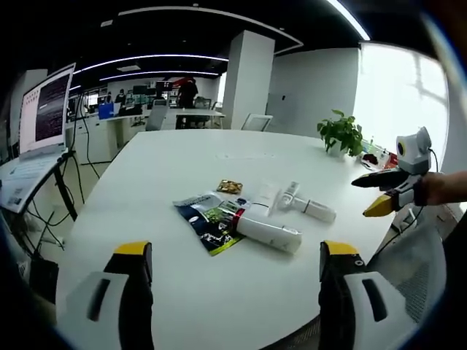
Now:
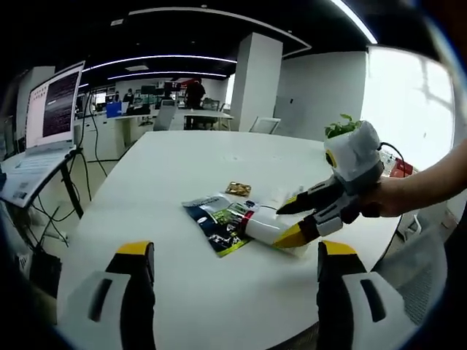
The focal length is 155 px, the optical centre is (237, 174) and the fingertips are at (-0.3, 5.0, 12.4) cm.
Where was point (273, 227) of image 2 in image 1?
[265, 225]
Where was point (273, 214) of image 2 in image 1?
[265, 211]
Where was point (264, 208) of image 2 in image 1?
[256, 205]
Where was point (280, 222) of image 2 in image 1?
[271, 219]
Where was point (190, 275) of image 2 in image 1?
[183, 274]
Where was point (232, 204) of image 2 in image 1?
[223, 202]
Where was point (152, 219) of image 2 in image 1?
[144, 219]
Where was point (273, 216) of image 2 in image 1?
[264, 214]
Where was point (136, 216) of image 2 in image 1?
[129, 217]
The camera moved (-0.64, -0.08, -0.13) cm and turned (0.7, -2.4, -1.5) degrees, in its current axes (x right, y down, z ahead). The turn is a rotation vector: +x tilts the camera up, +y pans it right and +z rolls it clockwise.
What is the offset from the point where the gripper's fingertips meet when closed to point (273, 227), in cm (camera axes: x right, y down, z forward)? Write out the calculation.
Same point in image 1: (265, 225)
Lens distortion: small
Without the rotation = (265, 225) rotated by (-0.7, 2.4, 1.5) degrees = (270, 228)
Shift in x = 270 - 273 = -3 px, too small to triangulate
Estimated depth ≈ 25.6 cm
Right of the camera ≈ 6.5 cm
Down from the camera ≈ 9.4 cm
From the fingertips = (right, down, depth) - fingertips = (6.5, 9.4, 25.6) - (-0.3, 5.0, 12.4) = (6.8, 4.4, 13.2) cm
Between the fingers? no
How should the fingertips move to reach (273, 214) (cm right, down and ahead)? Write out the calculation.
Same point in image 1: (265, 211)
Lens distortion: small
Without the rotation = (265, 211) rotated by (-0.7, 2.4, 1.5) degrees = (271, 214)
Shift in x = 271 - 273 = -2 px, too small to triangulate
Estimated depth ≈ 30.5 cm
Right of the camera ≈ 7.6 cm
Down from the camera ≈ 8.2 cm
From the fingertips = (right, down, depth) - fingertips = (7.6, 8.2, 30.5) - (-0.3, 5.0, 12.4) = (7.9, 3.2, 18.1) cm
Between the fingers? no
